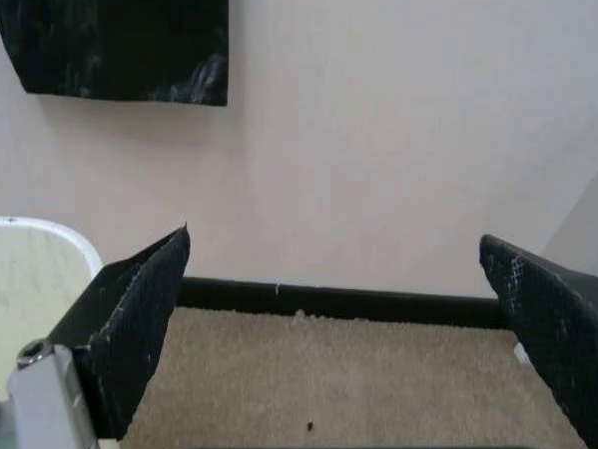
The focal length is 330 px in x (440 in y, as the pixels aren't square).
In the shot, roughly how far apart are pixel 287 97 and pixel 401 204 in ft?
0.721

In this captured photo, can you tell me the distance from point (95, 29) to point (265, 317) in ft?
1.347

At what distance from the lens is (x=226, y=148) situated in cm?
51.1

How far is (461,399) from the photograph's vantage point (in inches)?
20.06

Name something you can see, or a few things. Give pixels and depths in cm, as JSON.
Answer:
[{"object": "bin", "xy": [20, 279], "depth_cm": 29.8}]

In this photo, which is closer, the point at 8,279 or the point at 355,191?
the point at 8,279

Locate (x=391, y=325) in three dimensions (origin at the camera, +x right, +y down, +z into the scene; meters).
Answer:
(0.168, 0.137, 0.587)

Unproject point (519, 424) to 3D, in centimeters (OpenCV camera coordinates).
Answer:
(33.7, 22.9, 49.1)

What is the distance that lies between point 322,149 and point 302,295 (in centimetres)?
20.2

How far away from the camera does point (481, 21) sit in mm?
426

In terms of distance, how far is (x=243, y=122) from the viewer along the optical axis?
19.41 inches

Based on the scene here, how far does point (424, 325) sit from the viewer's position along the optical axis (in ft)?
1.940

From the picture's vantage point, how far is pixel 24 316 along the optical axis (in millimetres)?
307

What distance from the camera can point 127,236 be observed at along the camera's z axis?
0.574m

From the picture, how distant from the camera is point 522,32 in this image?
429mm

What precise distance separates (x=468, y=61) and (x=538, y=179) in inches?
7.38

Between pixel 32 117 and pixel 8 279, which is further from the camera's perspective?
pixel 32 117
